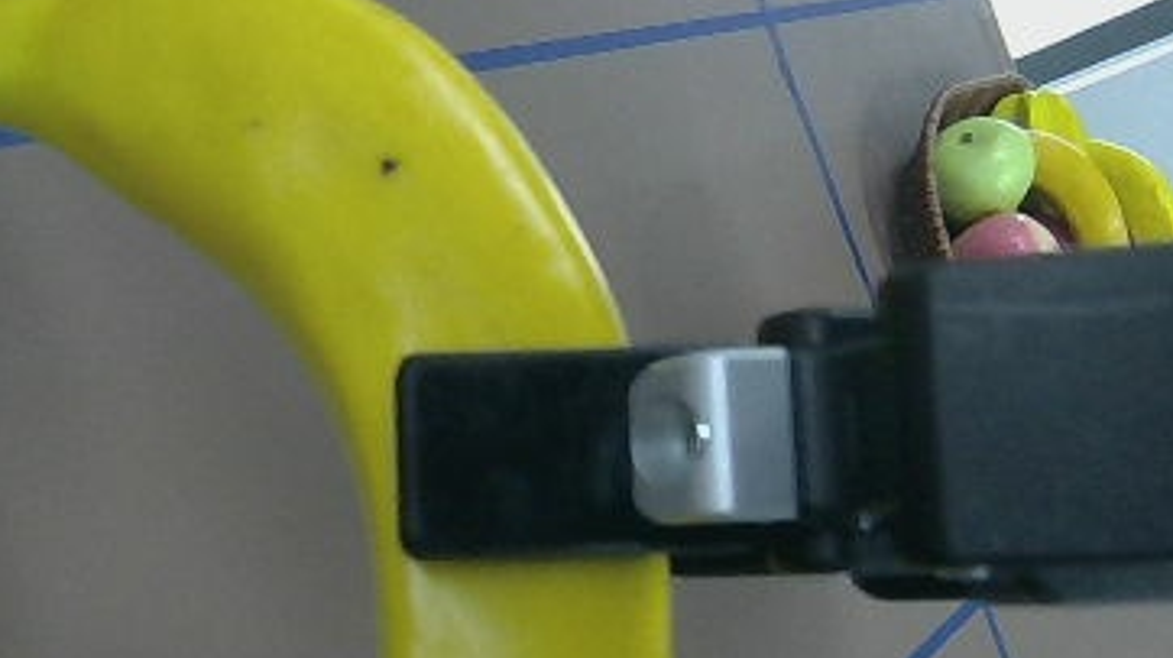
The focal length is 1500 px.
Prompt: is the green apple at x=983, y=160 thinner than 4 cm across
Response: no

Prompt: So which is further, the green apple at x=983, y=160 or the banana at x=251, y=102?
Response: The green apple is further.

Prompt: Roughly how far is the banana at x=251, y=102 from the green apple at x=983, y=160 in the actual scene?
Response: That's roughly 90.0 cm.

